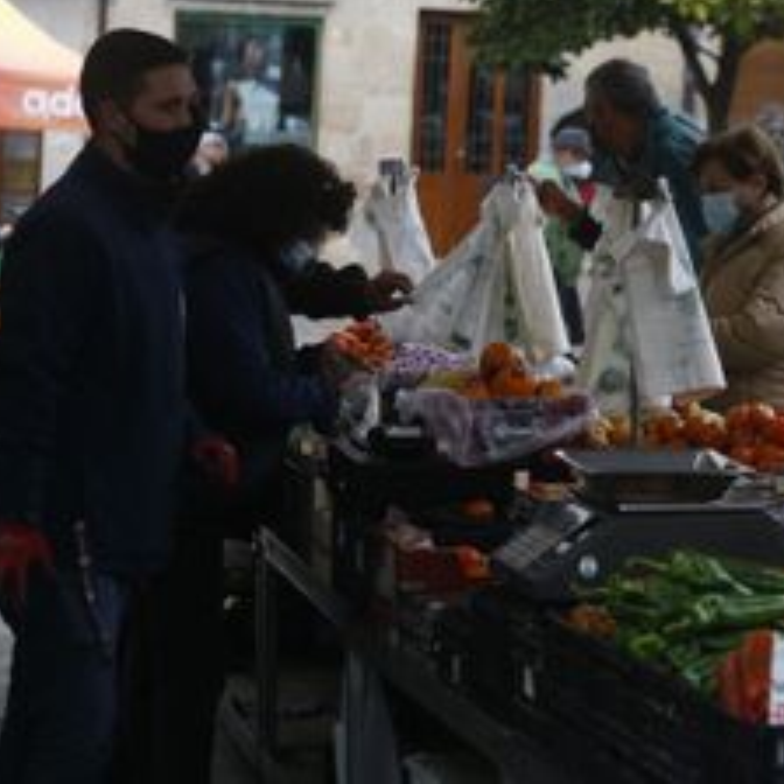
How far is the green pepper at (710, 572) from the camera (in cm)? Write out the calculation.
Edge pixels: (668, 568), (748, 586)
Actual size ≈ 12.2 cm
Size in the image = √((748 - 668)² + (586 - 568)²) = 82 px
Focal length ≈ 2840 px
Distance from the camera = focal length × actual size / size in the image = 2840 × 12.2 / 82 = 422.5 cm
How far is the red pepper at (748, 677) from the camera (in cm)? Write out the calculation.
Edge pixels: (755, 630), (747, 722)
Actual size ≈ 12.0 cm
Size in the image = √((755 - 747)² + (722 - 630)²) = 92 px
Distance from the camera = focal length × actual size / size in the image = 2840 × 12.0 / 92 = 370.4 cm
